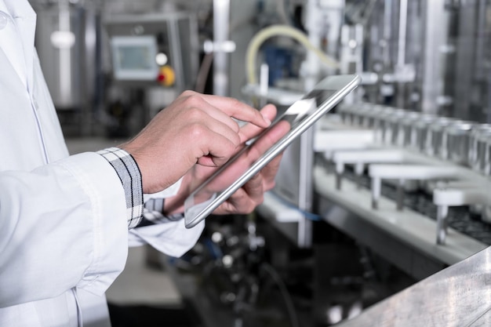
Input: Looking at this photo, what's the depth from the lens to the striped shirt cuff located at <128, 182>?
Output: Roughly 0.946 metres.
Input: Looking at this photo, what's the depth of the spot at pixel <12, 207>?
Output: Roughly 0.891 metres.
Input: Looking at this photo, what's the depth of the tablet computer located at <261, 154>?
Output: Roughly 1.055 metres.
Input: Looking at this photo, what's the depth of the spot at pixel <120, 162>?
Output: Roughly 0.946 metres.
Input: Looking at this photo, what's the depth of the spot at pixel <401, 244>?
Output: Roughly 1.282 metres.
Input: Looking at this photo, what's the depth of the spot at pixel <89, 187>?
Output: Roughly 0.928 metres.
